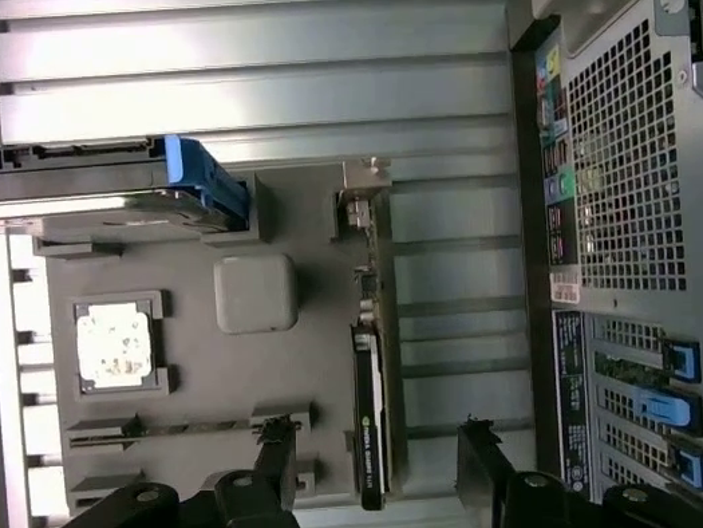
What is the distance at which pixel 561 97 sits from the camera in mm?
297

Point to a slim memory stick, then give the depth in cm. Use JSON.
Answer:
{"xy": [177, 424], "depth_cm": 32.7}

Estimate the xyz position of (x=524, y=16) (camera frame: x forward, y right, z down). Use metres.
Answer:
(0.306, 0.099, -0.142)

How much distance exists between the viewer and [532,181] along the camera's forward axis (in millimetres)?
327

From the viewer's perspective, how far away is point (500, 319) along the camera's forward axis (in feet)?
1.118

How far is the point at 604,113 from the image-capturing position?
0.257m

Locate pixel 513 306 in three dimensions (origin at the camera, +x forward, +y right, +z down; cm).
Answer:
(34.1, 10.5, 2.7)

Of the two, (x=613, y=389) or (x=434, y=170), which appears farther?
(x=434, y=170)

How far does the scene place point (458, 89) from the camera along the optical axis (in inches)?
13.49

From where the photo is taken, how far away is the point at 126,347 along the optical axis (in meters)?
0.313

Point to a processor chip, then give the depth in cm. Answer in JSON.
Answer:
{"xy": [117, 343], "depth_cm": 31.3}

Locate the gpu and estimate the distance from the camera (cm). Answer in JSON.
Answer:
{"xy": [370, 369], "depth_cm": 25.7}

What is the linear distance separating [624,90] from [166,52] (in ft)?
0.880

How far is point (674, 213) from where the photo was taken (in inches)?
8.05

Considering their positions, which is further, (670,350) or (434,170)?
(434,170)

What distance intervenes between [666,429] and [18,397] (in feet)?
1.199

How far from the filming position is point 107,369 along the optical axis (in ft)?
1.026

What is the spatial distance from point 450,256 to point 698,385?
167 millimetres

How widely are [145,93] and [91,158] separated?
0.177 meters

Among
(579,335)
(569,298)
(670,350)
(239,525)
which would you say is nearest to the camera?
(239,525)
